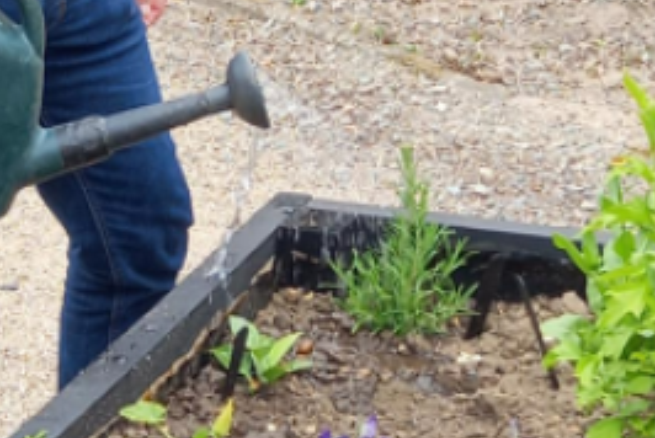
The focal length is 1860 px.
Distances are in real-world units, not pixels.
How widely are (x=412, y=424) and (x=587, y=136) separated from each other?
2.81m

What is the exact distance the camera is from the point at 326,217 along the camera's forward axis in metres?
2.67

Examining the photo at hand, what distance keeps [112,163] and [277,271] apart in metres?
0.32

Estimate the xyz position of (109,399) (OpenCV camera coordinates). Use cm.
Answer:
(-25, 21, 215)

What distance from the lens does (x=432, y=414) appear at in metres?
2.37

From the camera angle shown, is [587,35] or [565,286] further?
[587,35]

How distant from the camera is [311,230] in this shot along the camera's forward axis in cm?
266

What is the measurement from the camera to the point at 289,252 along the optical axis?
2682mm

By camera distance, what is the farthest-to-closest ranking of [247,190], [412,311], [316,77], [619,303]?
[316,77]
[247,190]
[412,311]
[619,303]

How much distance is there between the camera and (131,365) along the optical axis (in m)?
2.21

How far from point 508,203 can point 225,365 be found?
233 cm

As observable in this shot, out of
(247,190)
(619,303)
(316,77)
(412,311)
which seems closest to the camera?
(619,303)

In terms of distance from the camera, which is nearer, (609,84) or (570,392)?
(570,392)

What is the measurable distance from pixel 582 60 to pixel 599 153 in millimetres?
750

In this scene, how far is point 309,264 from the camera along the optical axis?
2686mm

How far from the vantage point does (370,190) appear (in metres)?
4.68

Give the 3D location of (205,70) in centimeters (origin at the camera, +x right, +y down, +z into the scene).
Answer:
(-35, -43, 543)

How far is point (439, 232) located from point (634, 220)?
50 centimetres

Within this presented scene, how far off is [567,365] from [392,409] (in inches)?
10.3

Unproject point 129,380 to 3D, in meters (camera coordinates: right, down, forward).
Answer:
(-0.24, 0.19, 2.20)

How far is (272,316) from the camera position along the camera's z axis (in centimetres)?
259

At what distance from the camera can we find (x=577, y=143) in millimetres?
4998
